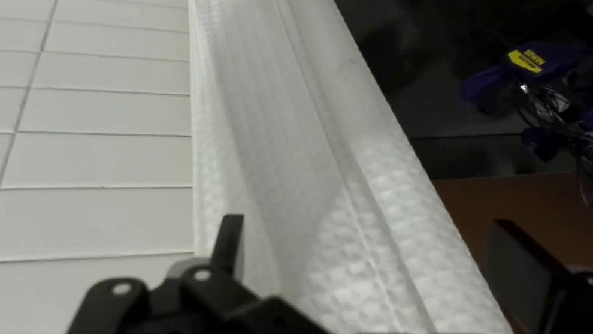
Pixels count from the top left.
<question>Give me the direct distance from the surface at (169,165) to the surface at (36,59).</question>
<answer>0.226 m</answer>
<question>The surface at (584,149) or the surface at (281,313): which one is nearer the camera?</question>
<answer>the surface at (281,313)</answer>
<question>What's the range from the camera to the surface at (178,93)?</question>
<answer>0.495 m</answer>
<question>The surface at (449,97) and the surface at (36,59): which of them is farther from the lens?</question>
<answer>the surface at (449,97)</answer>
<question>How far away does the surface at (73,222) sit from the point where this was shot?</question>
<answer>0.368 m</answer>
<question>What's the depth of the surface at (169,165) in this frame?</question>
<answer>0.418 m</answer>
